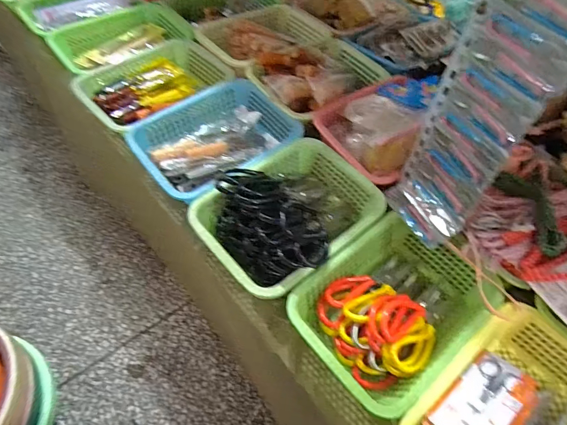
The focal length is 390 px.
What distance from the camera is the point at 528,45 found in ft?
1.44

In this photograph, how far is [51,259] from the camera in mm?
1109

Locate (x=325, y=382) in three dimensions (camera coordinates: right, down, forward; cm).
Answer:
(6.4, 25.6, 58.5)

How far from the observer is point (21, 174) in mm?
1318

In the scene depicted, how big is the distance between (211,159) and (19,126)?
120.0 cm

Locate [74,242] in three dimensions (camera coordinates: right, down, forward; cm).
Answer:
(-62.1, 8.8, 115.3)

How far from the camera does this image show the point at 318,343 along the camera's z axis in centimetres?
54.6

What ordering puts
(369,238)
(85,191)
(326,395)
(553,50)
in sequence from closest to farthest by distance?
1. (553,50)
2. (326,395)
3. (369,238)
4. (85,191)

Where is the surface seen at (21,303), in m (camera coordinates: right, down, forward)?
(-0.681, 0.238, 1.013)

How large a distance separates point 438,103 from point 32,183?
127.7 centimetres

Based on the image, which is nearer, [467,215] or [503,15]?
[503,15]

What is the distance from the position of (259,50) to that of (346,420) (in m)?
0.80

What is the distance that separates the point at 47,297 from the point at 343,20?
1.11m

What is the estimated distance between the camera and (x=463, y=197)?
23.85 inches

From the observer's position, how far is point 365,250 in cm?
66.9

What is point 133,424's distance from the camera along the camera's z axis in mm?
863

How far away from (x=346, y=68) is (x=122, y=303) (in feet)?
2.79

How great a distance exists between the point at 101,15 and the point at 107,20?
0.060ft

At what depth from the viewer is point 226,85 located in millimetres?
845

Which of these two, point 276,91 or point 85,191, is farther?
point 85,191

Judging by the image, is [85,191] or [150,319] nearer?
[150,319]

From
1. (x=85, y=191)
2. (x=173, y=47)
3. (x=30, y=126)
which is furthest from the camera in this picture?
(x=30, y=126)

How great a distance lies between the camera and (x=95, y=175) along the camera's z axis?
1.33 metres
